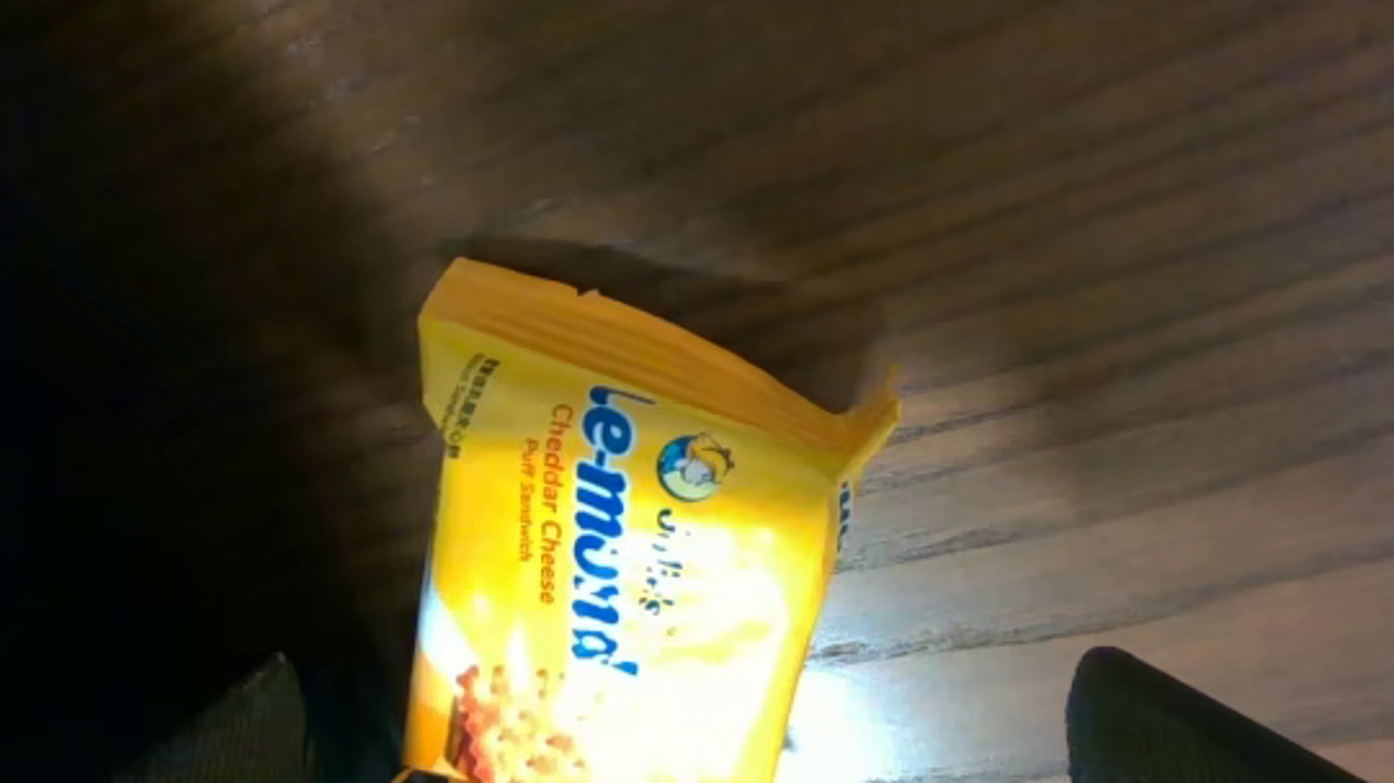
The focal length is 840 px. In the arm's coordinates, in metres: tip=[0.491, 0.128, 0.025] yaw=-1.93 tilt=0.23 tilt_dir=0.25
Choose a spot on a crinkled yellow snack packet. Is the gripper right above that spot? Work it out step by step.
Crinkled yellow snack packet: at (648, 480)
Where the gripper would land: (681, 672)
Offset right in the image ≈ -0.004 m
Offset up in the image ≈ 0.025 m
Image right, in the arm's axes = (cos(yaw), sin(yaw)) = (cos(-1.93), sin(-1.93)) = (-0.352, -0.936)
Image up, in the arm's axes = (-sin(yaw), cos(yaw)) = (0.936, -0.352)
Move = offset right * image right + offset up * image up = -0.004 * (-0.352, -0.936) + 0.025 * (0.936, -0.352) = (0.025, -0.005) m
Target = tip + move = (0.491, 0.128) + (0.025, -0.005) = (0.516, 0.123) m
Length of the move = sqrt(0.025^2 + (-0.005)^2) = 0.025 m
Lined up (within 0.02 m)? 0.025 >= 0.02, so no
